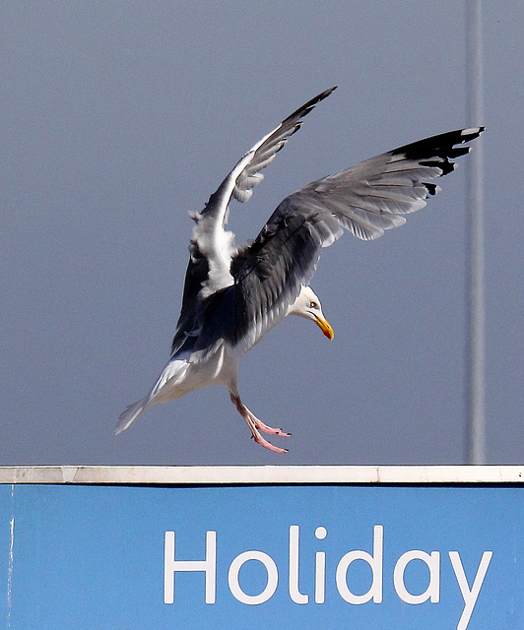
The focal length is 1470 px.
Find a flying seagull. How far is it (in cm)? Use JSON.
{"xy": [282, 256], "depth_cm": 296.6}
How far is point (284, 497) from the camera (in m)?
2.17
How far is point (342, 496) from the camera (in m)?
2.17
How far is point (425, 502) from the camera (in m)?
2.17
